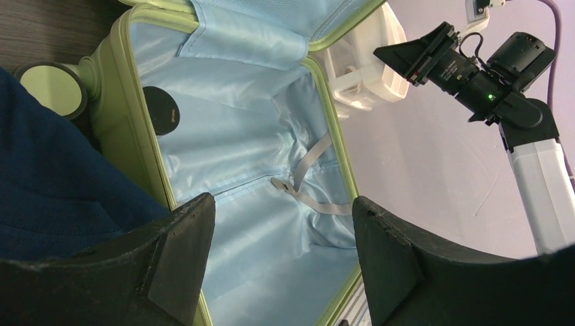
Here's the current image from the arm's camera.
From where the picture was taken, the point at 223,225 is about 43.5 cm away.
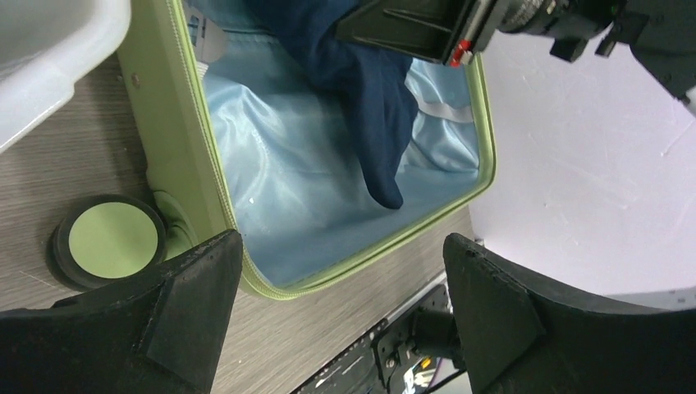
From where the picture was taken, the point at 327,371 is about 38.4 cm away.
